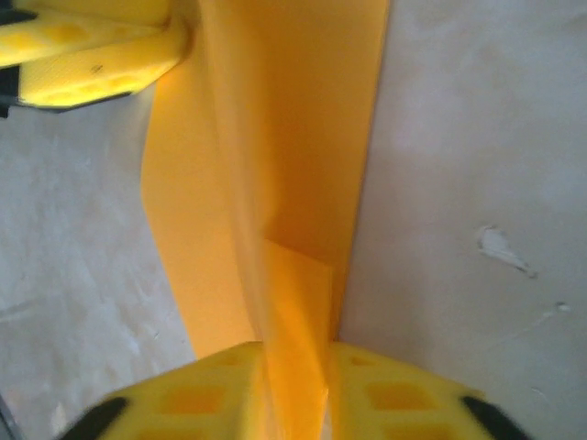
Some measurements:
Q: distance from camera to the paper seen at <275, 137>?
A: About 4.1 inches
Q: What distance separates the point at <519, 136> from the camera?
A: About 2.8 inches
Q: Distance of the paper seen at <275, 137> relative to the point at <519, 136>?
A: About 2.4 inches
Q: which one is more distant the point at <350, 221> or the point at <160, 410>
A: The point at <350, 221>
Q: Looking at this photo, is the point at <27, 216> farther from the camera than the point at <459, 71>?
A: Yes
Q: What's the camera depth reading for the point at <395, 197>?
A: About 3.4 inches
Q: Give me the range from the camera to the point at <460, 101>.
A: About 3.1 inches
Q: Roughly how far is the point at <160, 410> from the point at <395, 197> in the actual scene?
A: About 2.6 inches
